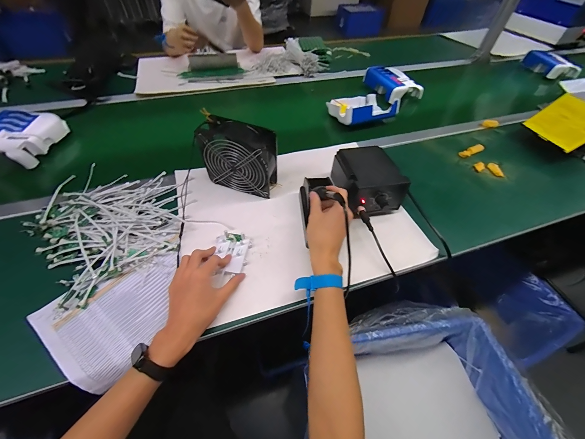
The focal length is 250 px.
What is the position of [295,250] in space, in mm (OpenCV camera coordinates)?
(7, 63, 503)

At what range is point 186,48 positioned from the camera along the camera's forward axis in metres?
0.901

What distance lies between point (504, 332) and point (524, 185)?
0.617 meters

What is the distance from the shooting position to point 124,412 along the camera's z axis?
12.14 inches

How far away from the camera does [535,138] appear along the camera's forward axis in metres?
0.717

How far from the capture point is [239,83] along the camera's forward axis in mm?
890

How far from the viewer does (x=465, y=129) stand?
78.6 cm

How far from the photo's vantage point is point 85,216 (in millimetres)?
475

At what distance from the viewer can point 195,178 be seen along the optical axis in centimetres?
59.1

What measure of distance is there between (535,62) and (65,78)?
1.741m

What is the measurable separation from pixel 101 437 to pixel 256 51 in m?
1.245

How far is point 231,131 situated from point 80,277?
1.192 feet

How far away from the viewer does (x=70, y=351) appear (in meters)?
0.364

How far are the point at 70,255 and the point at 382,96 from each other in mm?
973

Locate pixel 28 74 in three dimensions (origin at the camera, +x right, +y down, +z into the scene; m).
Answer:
(-0.877, -0.481, 0.833)

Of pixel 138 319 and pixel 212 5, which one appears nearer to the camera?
pixel 138 319

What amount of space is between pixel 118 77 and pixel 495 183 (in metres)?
1.235

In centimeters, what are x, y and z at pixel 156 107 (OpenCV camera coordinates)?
(-44.4, -36.4, 81.7)

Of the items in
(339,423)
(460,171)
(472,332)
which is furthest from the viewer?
(460,171)

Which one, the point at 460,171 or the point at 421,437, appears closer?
the point at 460,171

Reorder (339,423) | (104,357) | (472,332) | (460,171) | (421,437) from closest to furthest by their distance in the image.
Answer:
(339,423) < (104,357) < (472,332) < (460,171) < (421,437)

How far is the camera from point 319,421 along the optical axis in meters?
0.320

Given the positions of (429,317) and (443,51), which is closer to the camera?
(429,317)
